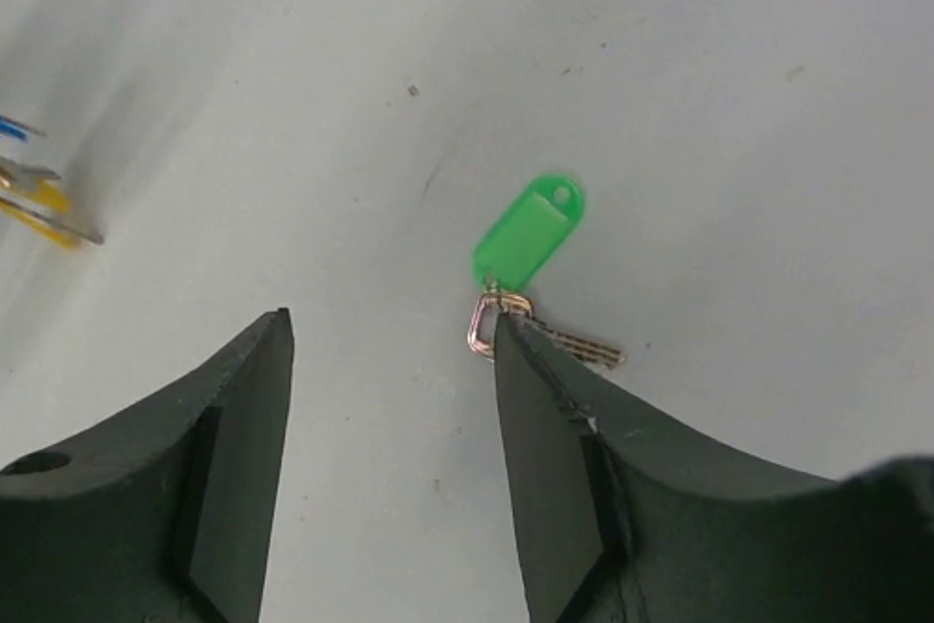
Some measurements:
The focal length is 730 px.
Prompt: Straight-line distance, gripper fingertips to the green tag? Tell me briefly.
Response: 4.8 inches, roughly.

